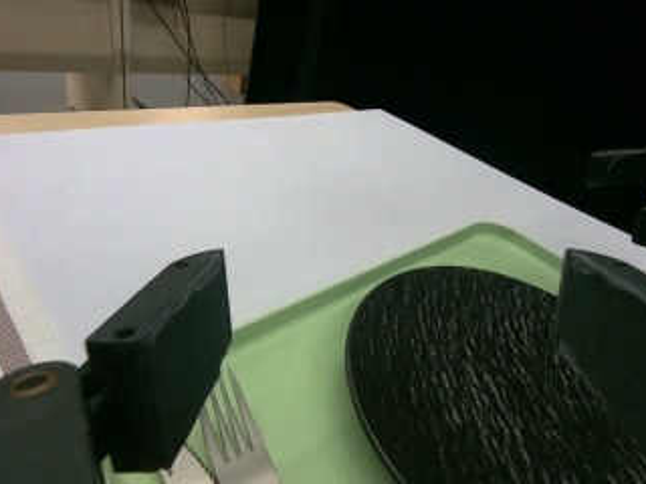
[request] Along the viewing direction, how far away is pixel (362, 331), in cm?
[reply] Pixel (362, 331) appears at a camera distance of 25 cm.
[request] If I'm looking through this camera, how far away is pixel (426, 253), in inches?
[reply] The camera sees pixel (426, 253) at a depth of 15 in.
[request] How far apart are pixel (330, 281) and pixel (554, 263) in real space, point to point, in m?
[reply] Measured in 3D, the distance from pixel (330, 281) to pixel (554, 263) is 0.22 m.
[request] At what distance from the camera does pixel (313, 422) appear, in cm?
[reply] In camera coordinates, pixel (313, 422) has a depth of 22 cm.
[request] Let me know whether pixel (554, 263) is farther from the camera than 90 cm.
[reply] No
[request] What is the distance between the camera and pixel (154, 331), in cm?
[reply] The camera is separated from pixel (154, 331) by 7 cm.
